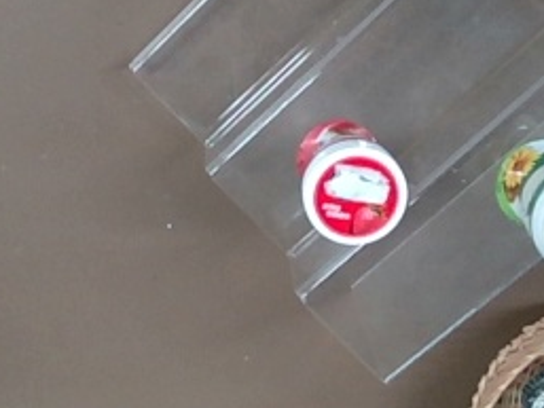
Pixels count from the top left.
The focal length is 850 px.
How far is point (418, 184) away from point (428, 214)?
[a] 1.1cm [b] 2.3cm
[b] 2.3cm
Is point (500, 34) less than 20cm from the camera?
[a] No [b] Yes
[a] No
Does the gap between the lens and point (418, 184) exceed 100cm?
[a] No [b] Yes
[a] No
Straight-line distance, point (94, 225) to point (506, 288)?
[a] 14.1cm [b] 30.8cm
[b] 30.8cm
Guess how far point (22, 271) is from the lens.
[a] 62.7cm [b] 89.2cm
[a] 62.7cm
